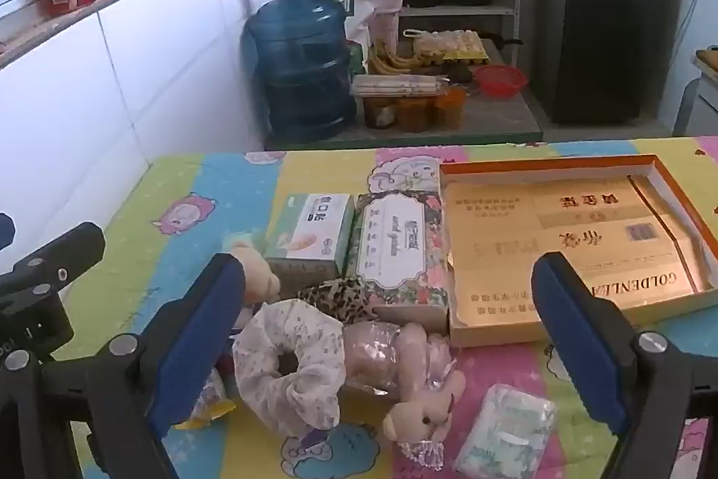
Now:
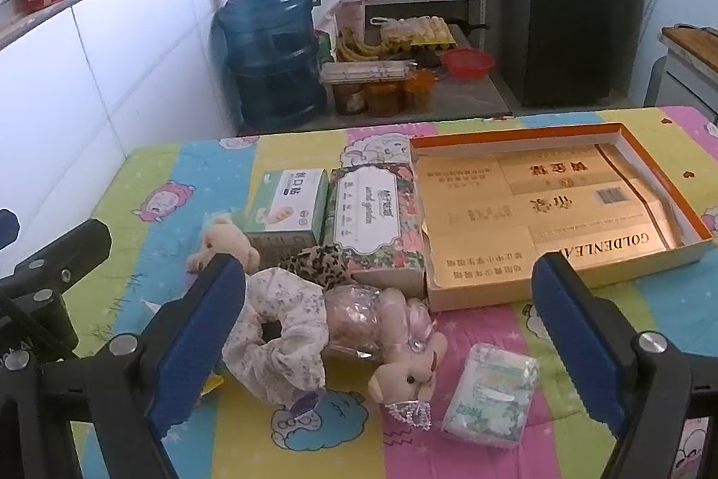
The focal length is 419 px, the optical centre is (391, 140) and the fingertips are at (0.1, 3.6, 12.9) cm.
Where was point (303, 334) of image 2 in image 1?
[319, 373]
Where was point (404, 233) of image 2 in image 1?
[430, 267]
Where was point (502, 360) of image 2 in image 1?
[519, 403]
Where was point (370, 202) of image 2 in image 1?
[396, 233]
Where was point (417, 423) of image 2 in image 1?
[428, 464]
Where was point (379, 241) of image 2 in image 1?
[403, 275]
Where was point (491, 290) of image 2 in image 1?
[514, 329]
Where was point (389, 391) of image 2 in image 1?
[404, 430]
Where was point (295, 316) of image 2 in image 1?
[312, 355]
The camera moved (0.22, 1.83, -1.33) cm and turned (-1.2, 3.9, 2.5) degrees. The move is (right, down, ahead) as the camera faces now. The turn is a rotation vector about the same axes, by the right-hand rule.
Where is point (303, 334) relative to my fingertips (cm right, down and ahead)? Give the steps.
Same point in image 1: (319, 373)
Lens distortion: too large to triangulate
Depth by eye ≈ 22.9 cm
Right of the camera ≈ -5.3 cm
Down from the camera ≈ 11.6 cm
Offset = (right, down, depth) - fingertips = (-5.3, 11.6, 22.9) - (0.1, 3.6, 12.9) = (-5.4, 8.0, 10.0) cm
Would closing now pinch that exact spot? no
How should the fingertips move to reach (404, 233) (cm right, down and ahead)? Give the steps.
Same point in image 1: (430, 267)
Lens distortion: too large to triangulate
Depth by eye ≈ 35.2 cm
Right of the camera = (x - centre x) * depth / focal length = (404 - 391) * 35.2 / 419 = 1.1 cm
Down from the camera = (y - centre y) * depth / focal length = (233 - 140) * 35.2 / 419 = 7.8 cm
Offset = (right, down, depth) - fingertips = (1.1, 7.8, 35.2) - (0.1, 3.6, 12.9) = (1.0, 4.2, 22.3) cm
Would closing now pinch that exact spot? no
